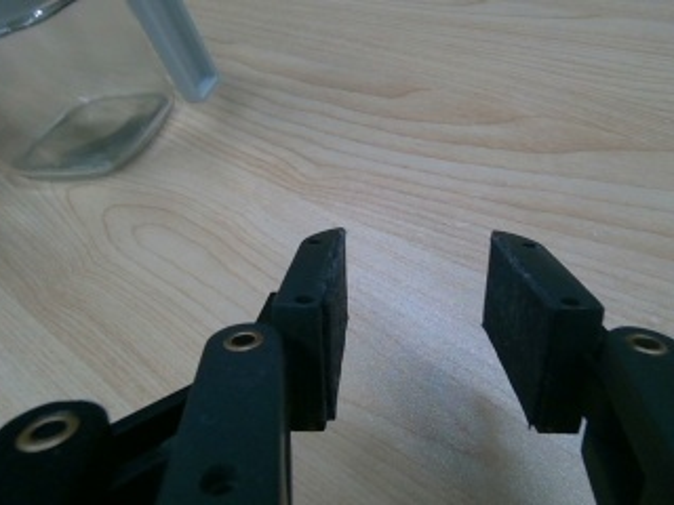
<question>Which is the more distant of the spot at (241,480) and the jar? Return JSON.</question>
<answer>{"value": "jar"}</answer>
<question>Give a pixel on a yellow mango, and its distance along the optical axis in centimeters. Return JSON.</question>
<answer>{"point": null, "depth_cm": null}</answer>
